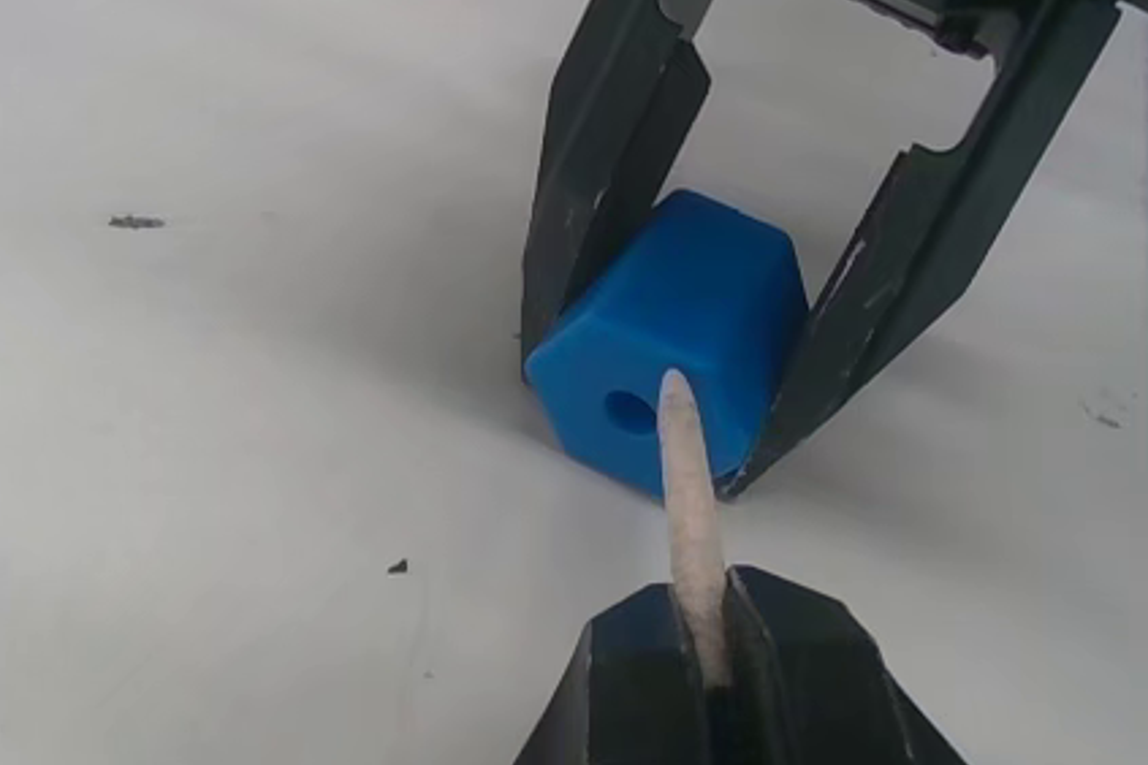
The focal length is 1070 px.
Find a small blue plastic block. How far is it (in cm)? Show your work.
Pixel: (701, 297)
Opposite edges: (608, 474), (727, 206)
Size in the image = √((727 - 608)² + (474 - 206)²) = 293 px
Real size ≈ 4.3 cm
Depth = focal length × real size / size in the image = 1070 × 4.3 / 293 = 15.7 cm
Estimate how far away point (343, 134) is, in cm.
20.4
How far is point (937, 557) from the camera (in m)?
0.163
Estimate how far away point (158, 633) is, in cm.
14.4
